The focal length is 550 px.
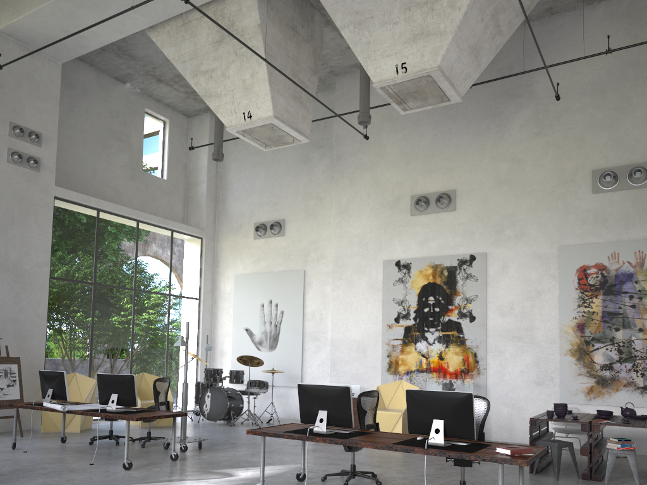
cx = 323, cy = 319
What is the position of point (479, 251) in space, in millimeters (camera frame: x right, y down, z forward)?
(3266, -1421, 11590)

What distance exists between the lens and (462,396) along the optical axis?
216 inches

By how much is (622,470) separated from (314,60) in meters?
9.15

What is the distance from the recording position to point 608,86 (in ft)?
34.6

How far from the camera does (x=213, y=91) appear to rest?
33.9 ft

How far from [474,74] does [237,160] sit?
8379mm

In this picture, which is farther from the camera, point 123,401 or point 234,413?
point 234,413

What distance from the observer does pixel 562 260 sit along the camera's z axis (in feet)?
35.2

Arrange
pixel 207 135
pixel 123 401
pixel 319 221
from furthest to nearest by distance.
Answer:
pixel 207 135 → pixel 319 221 → pixel 123 401

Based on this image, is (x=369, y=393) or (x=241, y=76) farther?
(x=241, y=76)

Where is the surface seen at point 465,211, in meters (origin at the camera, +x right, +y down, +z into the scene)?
(3.02, -2.31, 11.82)

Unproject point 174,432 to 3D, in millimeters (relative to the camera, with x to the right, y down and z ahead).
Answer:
(-2224, 1686, 8260)

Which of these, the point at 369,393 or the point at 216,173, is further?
the point at 216,173

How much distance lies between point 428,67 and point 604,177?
4.28 m

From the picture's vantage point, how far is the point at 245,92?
999cm

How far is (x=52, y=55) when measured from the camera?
11.7 m

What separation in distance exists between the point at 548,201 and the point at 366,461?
6.36m

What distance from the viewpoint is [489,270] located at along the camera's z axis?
1145 centimetres

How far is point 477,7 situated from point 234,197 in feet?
30.1

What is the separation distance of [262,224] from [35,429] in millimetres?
7453

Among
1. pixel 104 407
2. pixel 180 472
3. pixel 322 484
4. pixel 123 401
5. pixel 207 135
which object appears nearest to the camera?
pixel 322 484

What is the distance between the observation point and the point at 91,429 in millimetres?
11442

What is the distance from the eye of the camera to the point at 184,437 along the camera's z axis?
928cm
